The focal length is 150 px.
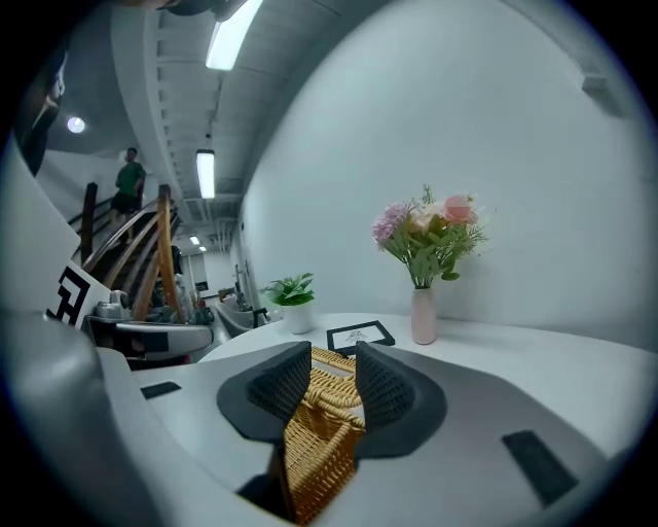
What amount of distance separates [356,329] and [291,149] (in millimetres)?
1130

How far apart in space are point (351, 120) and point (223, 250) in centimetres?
460.7

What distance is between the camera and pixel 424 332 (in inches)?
11.70

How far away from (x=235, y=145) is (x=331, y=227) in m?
2.229

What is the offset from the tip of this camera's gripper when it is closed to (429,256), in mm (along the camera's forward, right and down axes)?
(160, 189, -69)

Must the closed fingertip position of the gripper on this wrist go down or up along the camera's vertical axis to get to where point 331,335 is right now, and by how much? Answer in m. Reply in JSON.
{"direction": "down", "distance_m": 0.136}

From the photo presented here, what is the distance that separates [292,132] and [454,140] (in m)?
1.027

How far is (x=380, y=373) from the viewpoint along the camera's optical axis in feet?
0.239

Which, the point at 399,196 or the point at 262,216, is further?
the point at 262,216

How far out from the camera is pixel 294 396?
0.075 meters

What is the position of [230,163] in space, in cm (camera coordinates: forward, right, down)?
(198.5, -163.7, -164.3)

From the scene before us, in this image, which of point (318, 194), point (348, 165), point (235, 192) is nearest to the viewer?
point (348, 165)

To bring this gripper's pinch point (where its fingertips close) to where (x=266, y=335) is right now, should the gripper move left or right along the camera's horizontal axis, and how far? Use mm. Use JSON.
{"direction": "left", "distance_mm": 210}

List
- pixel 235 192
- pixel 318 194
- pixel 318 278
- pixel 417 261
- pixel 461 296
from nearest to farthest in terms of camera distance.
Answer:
pixel 417 261, pixel 461 296, pixel 318 194, pixel 318 278, pixel 235 192

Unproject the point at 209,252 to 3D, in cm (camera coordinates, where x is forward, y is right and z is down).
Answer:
(362.6, -338.3, -34.3)

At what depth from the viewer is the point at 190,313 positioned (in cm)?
227.0

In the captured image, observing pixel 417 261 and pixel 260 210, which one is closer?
pixel 417 261

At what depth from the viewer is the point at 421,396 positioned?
0.146 ft

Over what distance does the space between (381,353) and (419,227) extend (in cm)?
24.5

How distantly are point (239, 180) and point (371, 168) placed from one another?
10.208ft

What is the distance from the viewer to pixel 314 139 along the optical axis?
694mm

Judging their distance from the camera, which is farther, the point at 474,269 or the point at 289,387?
the point at 474,269

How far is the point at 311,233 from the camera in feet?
2.727

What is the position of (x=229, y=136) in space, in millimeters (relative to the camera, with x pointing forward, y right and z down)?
(1447, -1321, -1657)

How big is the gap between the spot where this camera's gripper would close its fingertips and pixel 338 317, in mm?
448

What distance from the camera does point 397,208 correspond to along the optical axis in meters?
0.258

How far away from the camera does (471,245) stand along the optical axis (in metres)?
0.245
